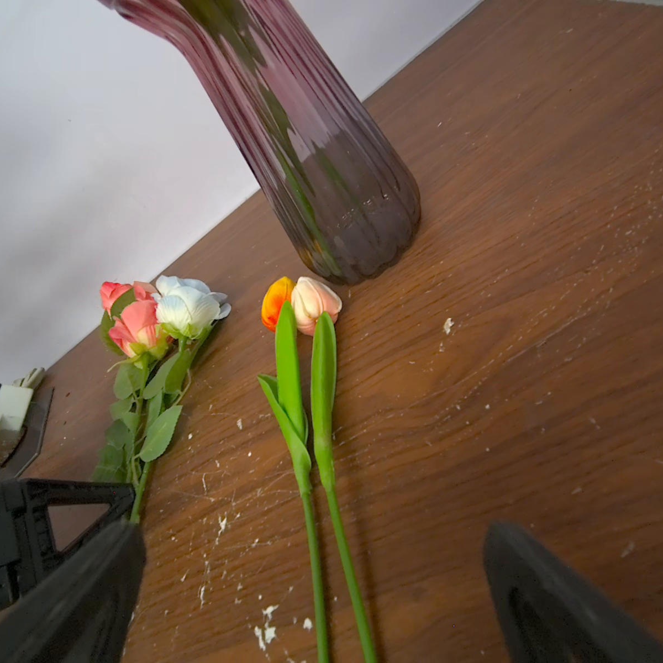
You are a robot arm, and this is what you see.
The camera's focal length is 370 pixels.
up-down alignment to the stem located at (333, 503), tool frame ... 2.9 in down
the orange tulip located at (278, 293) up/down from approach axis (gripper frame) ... 0.8 in down
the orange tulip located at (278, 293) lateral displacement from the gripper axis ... 0.8 in left
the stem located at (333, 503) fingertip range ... 4.2 in
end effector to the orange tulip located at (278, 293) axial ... 8.9 in
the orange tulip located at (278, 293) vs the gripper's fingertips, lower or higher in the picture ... higher
